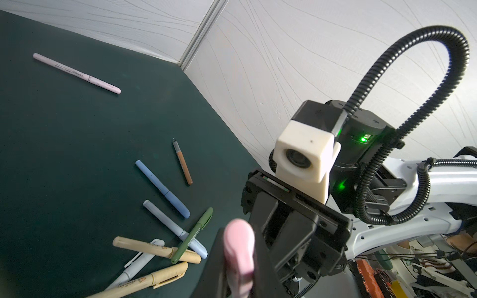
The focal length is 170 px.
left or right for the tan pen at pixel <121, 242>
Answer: Left
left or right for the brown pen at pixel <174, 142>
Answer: Left
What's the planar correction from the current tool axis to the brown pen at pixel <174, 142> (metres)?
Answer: 0.146 metres left / 0.097 metres down
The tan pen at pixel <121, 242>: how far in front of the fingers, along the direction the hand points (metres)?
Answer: 0.073 metres
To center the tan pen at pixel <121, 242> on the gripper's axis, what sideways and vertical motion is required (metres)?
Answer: 0.139 metres left / 0.108 metres down
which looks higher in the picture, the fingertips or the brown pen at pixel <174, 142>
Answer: The brown pen at pixel <174, 142>
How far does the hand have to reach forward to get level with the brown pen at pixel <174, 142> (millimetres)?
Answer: 314 millimetres
